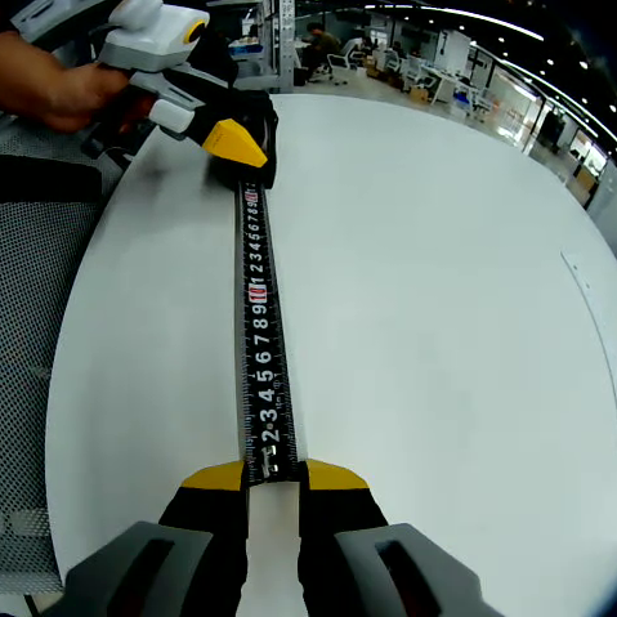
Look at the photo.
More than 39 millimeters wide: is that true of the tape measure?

No

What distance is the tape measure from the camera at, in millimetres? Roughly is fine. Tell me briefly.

The tape measure lies at roughly 111 millimeters from the camera.

